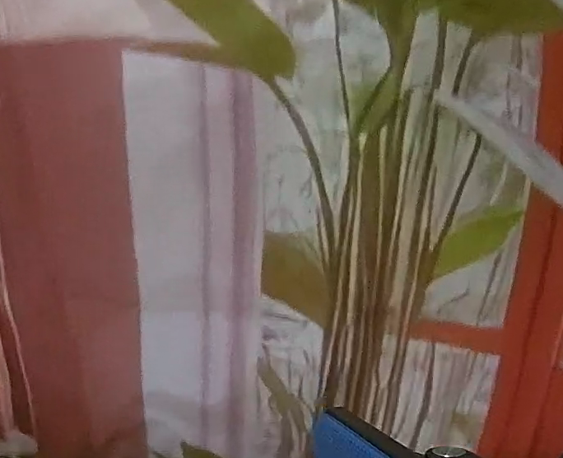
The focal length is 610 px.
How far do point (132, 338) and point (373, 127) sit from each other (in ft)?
0.810

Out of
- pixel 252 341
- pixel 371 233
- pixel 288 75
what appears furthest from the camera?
pixel 252 341

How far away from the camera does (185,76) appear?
395 mm

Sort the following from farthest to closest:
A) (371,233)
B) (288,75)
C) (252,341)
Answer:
(252,341)
(371,233)
(288,75)

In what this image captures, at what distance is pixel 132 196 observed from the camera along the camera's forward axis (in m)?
0.426

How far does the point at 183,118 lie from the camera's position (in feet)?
1.330

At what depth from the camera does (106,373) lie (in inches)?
19.13

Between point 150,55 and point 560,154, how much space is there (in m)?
0.290

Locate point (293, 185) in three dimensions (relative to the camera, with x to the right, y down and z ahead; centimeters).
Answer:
(0.9, -2.9, 42.1)

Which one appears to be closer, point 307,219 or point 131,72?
point 131,72

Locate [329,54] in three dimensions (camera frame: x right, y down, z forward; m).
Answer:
(0.035, -0.111, 0.389)

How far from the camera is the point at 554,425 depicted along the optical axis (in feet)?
1.548

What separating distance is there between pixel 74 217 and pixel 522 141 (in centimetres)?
32.6

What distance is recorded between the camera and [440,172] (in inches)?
16.10

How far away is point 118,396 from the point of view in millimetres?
494

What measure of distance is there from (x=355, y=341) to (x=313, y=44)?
21.6cm

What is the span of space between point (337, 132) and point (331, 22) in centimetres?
7.2

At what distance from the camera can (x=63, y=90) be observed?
39.9 centimetres

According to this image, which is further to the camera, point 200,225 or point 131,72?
point 200,225

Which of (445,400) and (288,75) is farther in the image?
(445,400)

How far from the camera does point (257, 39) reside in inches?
15.21

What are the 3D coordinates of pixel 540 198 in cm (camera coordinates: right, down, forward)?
(18.7, -2.4, 41.2)

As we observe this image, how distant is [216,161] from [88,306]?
157 millimetres
